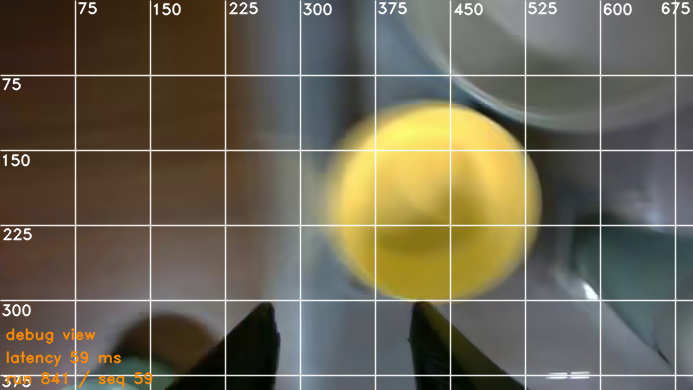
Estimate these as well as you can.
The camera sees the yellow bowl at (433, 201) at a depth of 25.1 centimeters.
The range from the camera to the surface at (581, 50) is 23.4 centimeters.
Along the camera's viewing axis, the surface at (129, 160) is 27.3 centimeters out.
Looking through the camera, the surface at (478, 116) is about 21.9 centimeters away.
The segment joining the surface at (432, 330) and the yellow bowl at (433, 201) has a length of 18.3 centimeters.
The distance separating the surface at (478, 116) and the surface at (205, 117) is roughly 19.5 centimeters.
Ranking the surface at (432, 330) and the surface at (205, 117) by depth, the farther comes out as the surface at (205, 117).
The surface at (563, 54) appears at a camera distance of 23.6 centimeters.
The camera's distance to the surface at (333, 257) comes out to 28.2 centimeters.
